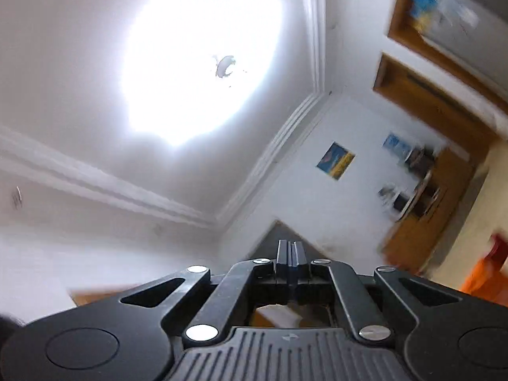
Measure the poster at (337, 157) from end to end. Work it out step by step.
Actual span ≈ 47.3 cm
Edge pixels: (326, 174), (344, 148)
Span in pixels = sqrt((344 - 326)^2 + (174 - 148)^2) = 32 px
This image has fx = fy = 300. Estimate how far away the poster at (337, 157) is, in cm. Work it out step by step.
Distance from the camera = focal length * actual span / span in pixels = 300 * 47.3 / 32 = 443.4 cm
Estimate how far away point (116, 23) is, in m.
1.36
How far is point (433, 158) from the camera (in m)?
3.79
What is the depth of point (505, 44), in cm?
137.9
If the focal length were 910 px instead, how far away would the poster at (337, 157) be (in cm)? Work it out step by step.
Distance from the camera = focal length * actual span / span in pixels = 910 * 47.3 / 32 = 1345.1 cm
